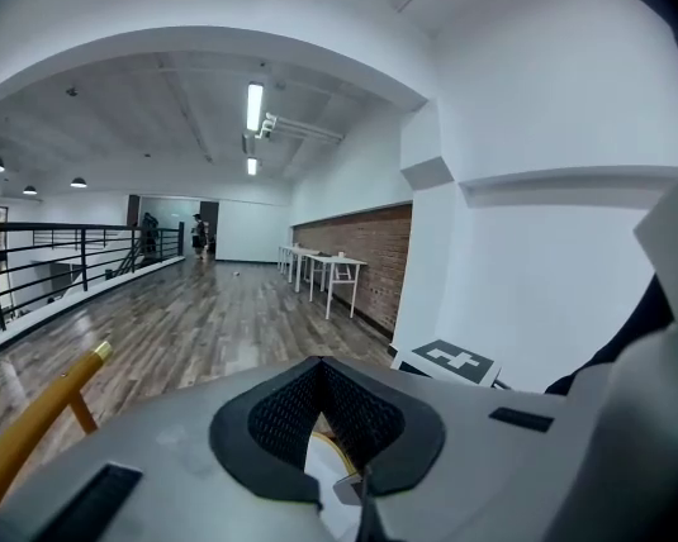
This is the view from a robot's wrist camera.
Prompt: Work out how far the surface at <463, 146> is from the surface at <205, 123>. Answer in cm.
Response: 457.1

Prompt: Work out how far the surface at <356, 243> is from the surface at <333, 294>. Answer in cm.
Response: 104.0

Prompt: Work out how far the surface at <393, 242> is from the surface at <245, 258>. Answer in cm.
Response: 478.3

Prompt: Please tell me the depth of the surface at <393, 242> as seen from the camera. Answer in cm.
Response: 206.9

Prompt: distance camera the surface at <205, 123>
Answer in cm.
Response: 281.6

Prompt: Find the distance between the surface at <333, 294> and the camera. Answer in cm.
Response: 330.3

